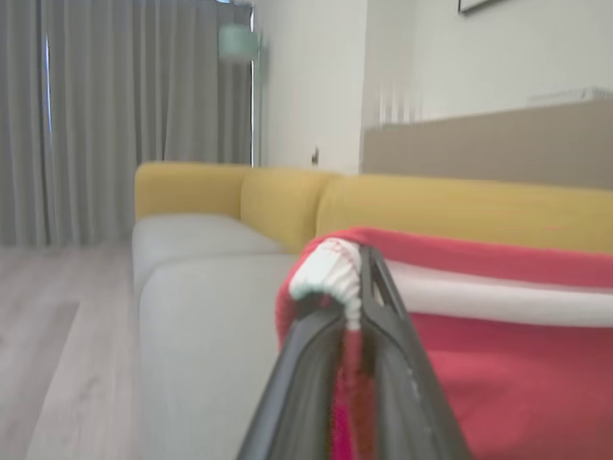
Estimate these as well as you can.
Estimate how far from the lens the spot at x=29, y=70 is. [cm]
roughly 286.5cm
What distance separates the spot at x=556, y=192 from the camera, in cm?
roughly 70.0cm
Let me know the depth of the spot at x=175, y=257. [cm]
roughly 138.6cm
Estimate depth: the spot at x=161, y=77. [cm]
roughly 320.6cm
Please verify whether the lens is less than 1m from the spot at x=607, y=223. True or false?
true
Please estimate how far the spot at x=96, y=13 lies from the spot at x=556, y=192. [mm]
roughly 3459mm
